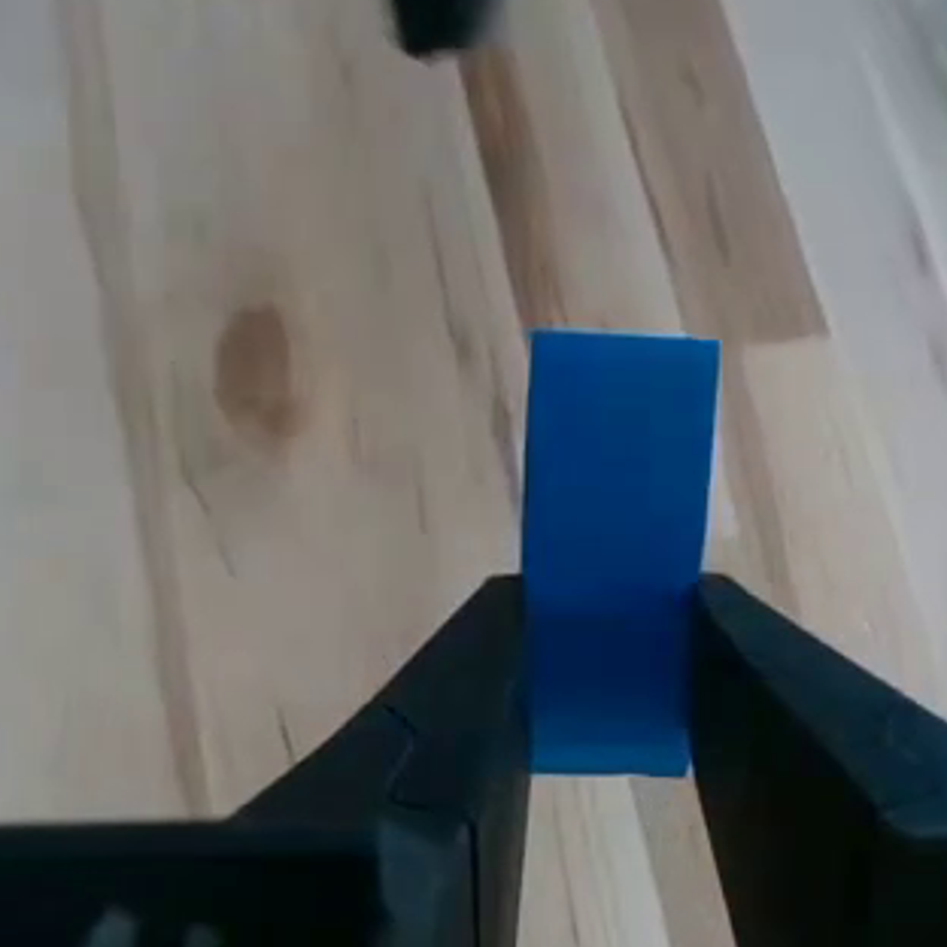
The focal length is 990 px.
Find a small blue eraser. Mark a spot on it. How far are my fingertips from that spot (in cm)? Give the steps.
Where the fingertips would meet: pixel (617, 619), depth ≈ 10.9 cm
Small blue eraser: pixel (620, 386), depth ≈ 9.7 cm
Ahead = object depth − fingertip depth = 9.7 − 10.9 = -1.2 cm
Right of the fingertips ≈ -0.1 cm
Down from the fingertips ≈ -2.5 cm
Total distance = √(ahead² + right² + down²) = √((-1.2)² + (-0.1)² + (-2.5)²) = 2.8 cm
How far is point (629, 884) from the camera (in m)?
0.210
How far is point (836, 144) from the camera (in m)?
0.291
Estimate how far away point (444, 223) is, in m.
0.247
